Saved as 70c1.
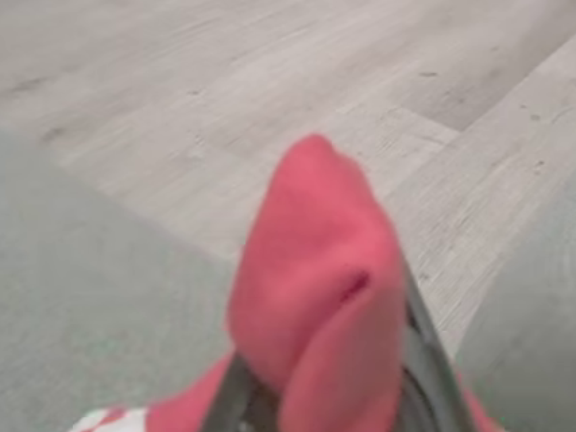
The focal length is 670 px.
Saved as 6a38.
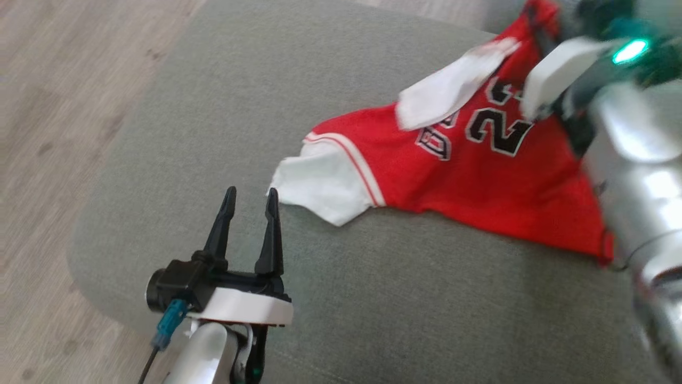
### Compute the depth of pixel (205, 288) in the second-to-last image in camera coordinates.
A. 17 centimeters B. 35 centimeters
B

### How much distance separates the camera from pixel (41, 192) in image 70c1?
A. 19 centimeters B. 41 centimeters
B

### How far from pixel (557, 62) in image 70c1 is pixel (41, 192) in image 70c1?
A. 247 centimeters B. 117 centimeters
B

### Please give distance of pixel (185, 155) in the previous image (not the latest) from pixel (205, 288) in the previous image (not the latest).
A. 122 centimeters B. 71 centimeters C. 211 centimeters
B

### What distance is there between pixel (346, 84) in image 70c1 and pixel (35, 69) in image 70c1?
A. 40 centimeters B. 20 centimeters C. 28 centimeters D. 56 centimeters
D

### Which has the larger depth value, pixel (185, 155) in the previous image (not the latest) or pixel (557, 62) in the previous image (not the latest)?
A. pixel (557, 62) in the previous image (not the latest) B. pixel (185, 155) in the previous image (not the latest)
A

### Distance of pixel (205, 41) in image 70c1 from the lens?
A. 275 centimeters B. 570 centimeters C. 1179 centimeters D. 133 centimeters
D

